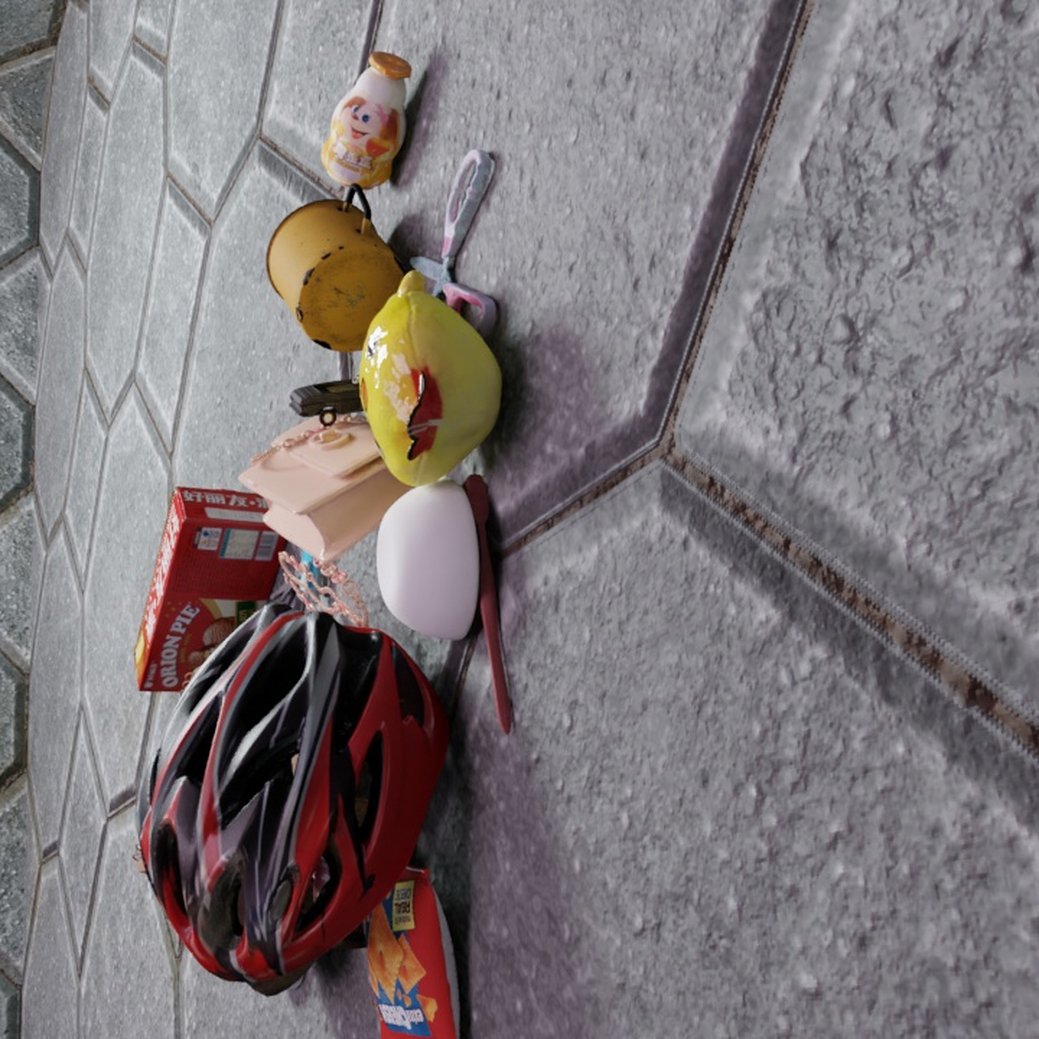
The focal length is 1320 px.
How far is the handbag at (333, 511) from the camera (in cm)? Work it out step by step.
Endpoints: (275, 438), (376, 529)
Actual size ~ 11.2 cm
Size in pixels = sqrt((376 - 275)**2 + (529 - 438)**2) = 136 px
Depth = focal length * actual size / size in pixels = 1320 * 11.2 / 136 = 108.7 cm
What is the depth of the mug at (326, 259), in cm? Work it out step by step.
Endpoints: (290, 213), (361, 348)
Actual size ~ 12.6 cm
Size in pixels = sqrt((361 - 290)**2 + (348 - 213)**2) = 153 px
Depth = focal length * actual size / size in pixels = 1320 * 12.6 / 153 = 108.7 cm
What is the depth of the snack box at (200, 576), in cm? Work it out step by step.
Endpoints: (227, 489), (175, 692)
Actual size ~ 21.9 cm
Size in pixels = sqrt((227 - 175)**2 + (692 - 489)**2) = 210 px
Depth = focal length * actual size / size in pixels = 1320 * 21.9 / 210 = 137.7 cm
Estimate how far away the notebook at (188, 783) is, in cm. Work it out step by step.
Endpoints: (259, 658), (152, 885)
Actual size ~ 21.1 cm
Size in pixels = sqrt((259 - 152)**2 + (885 - 658)**2) = 251 px
Depth = focal length * actual size / size in pixels = 1320 * 21.1 / 251 = 111.0 cm
